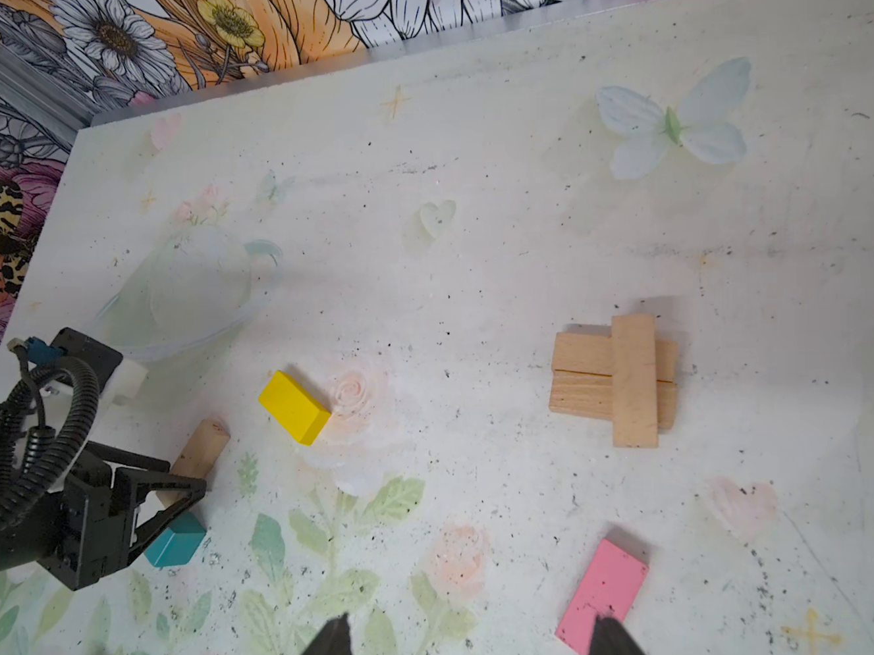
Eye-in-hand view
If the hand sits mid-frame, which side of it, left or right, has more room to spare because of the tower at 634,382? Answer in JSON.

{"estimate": "left"}

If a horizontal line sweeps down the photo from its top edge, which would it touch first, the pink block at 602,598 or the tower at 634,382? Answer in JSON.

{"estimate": "the tower"}

